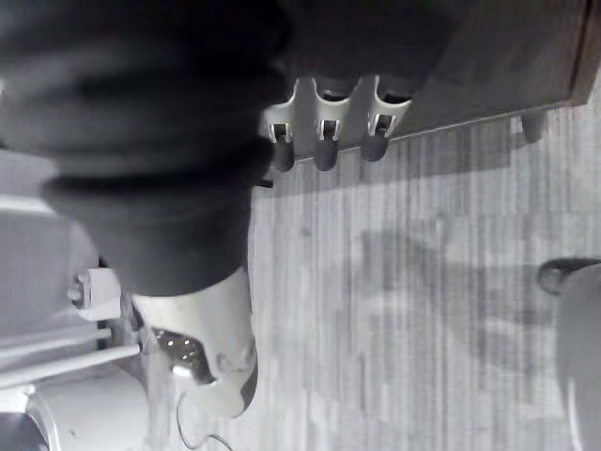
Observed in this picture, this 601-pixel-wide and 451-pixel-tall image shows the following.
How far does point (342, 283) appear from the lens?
74.1 cm

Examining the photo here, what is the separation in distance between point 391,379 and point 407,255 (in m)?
0.288

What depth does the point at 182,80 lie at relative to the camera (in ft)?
0.208

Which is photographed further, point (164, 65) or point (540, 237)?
point (540, 237)

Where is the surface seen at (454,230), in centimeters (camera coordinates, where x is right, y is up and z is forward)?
(34.1, 1.0, 59.2)

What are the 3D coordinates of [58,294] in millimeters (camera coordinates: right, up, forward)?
(-1290, -326, 1549)

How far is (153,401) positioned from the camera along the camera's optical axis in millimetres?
1230

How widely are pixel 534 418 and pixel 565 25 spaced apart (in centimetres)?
61.0

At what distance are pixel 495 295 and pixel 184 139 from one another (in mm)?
646

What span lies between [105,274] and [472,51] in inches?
74.95

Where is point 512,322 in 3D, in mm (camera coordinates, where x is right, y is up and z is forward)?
(411, -163, 525)

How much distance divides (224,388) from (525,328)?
594 millimetres

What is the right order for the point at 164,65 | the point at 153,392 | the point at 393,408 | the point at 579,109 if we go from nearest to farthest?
the point at 164,65 → the point at 579,109 → the point at 393,408 → the point at 153,392

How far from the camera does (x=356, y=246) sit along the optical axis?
722 mm

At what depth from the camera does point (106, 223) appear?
0.228ft

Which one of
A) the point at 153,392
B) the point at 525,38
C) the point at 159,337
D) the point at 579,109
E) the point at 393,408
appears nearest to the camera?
the point at 159,337

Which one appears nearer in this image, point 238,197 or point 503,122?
point 238,197

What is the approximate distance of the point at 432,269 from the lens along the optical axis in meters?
0.612

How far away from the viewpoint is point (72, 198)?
0.071m

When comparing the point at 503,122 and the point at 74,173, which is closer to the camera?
the point at 74,173

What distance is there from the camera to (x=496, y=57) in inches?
8.25

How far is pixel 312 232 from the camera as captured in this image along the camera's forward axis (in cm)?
80.7

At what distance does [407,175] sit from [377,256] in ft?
0.668
